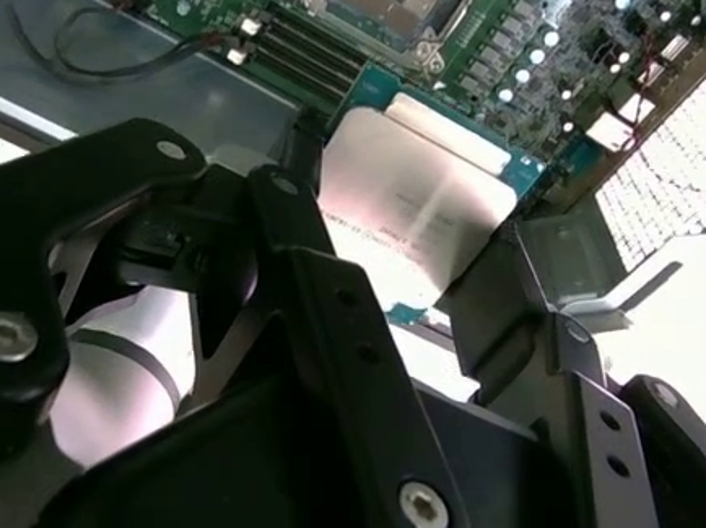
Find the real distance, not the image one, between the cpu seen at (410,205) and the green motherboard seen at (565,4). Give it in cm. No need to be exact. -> They're about 26 centimeters apart.
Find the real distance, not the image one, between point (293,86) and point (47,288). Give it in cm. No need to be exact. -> They're about 34 centimeters apart.
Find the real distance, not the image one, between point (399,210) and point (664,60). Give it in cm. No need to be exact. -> They're about 28 centimeters apart.
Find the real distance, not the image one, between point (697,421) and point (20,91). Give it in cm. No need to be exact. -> They're about 27 centimeters apart.
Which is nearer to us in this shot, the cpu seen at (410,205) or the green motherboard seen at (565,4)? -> The nearer one is the cpu.
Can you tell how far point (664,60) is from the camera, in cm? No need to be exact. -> 35 centimeters, roughly.
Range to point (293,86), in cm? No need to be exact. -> It's about 39 centimeters away.
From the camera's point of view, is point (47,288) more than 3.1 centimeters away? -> yep
